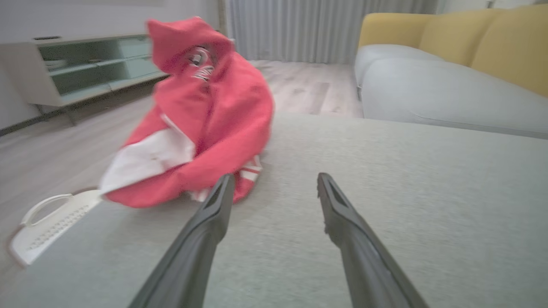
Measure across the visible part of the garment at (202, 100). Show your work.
Real size ~ 17.2 cm
Edges: (174, 197), (222, 35)
Apparent size = sqrt((222 - 174)**2 + (197 - 35)**2) = 169 px
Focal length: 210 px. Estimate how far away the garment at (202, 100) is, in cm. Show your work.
Depth = focal length * real size / apparent size = 210 * 17.2 / 169 = 21.4 cm
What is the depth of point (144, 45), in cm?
167.5
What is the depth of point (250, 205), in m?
0.217
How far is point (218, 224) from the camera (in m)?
0.082
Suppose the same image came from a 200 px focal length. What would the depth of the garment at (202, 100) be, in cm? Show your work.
Depth = focal length * real size / apparent size = 200 * 17.2 / 169 = 20.4 cm
